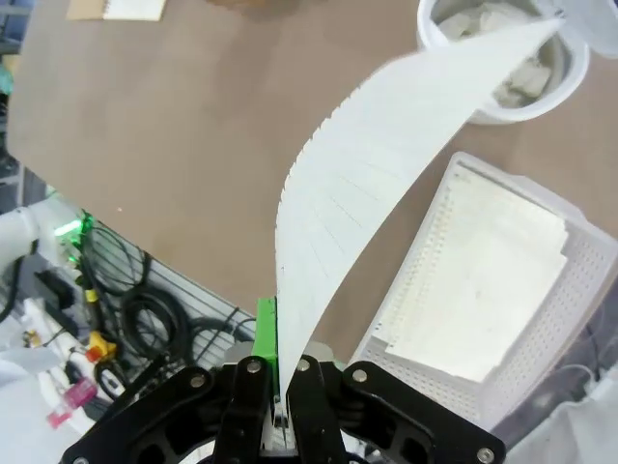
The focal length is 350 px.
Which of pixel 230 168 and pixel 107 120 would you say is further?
pixel 107 120

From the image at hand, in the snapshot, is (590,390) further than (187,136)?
Yes

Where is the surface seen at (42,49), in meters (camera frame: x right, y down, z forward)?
(-0.569, -0.402, 0.503)

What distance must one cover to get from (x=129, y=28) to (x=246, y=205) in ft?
1.160

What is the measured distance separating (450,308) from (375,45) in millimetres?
325

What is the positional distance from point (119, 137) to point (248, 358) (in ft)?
1.707

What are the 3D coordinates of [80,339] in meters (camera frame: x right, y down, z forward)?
(-0.681, 0.296, 0.856)

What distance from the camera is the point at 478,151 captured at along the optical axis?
351 mm

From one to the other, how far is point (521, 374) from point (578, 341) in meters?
1.274

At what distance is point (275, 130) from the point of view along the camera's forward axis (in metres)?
0.415

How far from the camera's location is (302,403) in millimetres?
87

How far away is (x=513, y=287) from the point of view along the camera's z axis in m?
0.375

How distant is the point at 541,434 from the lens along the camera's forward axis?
3.990 ft

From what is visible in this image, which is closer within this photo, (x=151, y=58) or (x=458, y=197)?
(x=458, y=197)

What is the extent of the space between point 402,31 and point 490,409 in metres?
0.477

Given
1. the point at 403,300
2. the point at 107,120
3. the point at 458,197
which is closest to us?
the point at 458,197

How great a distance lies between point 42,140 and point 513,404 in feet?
3.051

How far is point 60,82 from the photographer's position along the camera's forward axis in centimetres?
50.7

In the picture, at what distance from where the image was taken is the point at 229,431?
76 mm

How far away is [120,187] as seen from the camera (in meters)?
0.518

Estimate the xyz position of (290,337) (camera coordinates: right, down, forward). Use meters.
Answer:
(-0.007, 0.033, 0.114)

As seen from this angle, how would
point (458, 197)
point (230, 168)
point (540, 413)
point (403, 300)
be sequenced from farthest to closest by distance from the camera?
point (540, 413)
point (230, 168)
point (403, 300)
point (458, 197)

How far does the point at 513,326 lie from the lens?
1.269 feet
